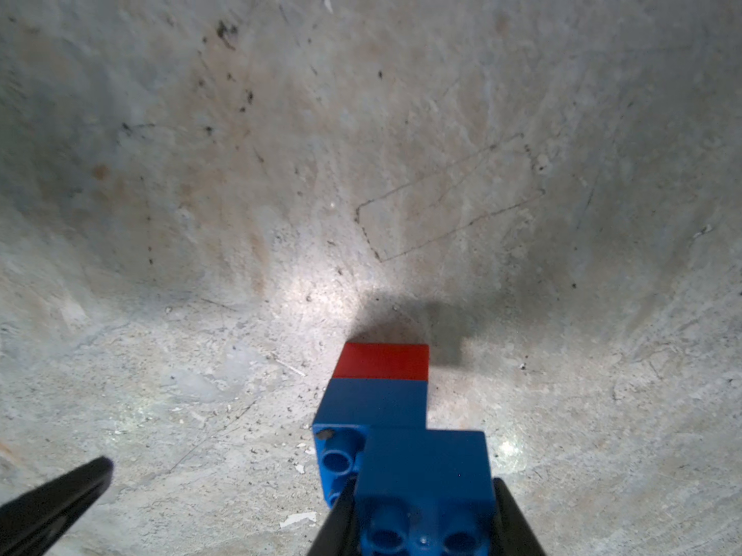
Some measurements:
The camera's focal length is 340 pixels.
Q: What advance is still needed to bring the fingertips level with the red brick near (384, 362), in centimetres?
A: Approximately 3.6 cm
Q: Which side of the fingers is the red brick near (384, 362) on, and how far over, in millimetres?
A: Left 12 mm
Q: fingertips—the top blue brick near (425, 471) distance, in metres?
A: Approximately 0.016 m
